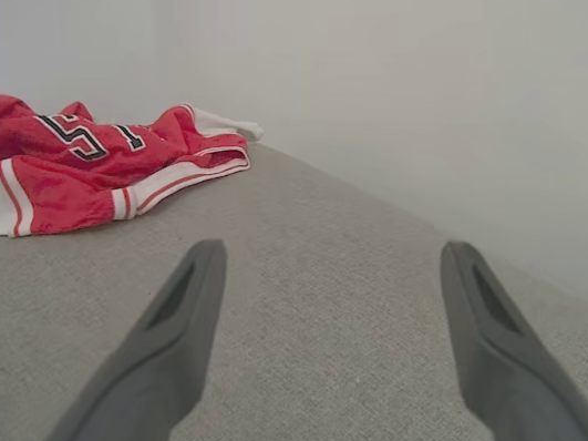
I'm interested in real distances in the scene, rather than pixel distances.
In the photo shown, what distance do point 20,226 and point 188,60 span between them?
58.0cm

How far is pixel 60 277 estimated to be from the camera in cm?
38.6

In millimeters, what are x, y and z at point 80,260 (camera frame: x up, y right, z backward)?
(-28, -150, -401)

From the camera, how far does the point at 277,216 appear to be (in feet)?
1.52

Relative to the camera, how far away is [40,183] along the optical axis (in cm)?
42.9

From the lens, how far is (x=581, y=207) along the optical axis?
518mm

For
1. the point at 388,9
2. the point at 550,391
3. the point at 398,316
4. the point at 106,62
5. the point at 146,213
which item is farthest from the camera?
the point at 106,62

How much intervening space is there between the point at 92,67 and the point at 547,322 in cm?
86.8

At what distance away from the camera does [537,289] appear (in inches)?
15.94

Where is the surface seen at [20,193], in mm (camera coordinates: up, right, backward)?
(21, -208, -430)

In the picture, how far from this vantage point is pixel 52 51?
0.91 metres

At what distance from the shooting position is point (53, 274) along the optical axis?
391 mm

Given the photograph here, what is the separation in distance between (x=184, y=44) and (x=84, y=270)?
2.098 ft

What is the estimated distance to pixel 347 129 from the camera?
70.4 centimetres

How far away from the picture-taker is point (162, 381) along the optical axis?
8.5 centimetres

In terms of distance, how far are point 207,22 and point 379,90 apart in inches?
14.24

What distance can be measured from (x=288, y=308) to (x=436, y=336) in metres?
0.09

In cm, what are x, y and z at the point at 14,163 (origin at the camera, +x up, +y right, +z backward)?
(4.4, -21.3, -42.8)

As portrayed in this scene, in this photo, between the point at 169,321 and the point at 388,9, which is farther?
the point at 388,9

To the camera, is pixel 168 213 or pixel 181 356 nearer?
pixel 181 356

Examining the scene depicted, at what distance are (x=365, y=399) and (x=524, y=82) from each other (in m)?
0.36

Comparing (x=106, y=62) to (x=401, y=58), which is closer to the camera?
(x=401, y=58)

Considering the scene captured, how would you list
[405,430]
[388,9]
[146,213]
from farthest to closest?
[388,9] > [146,213] > [405,430]
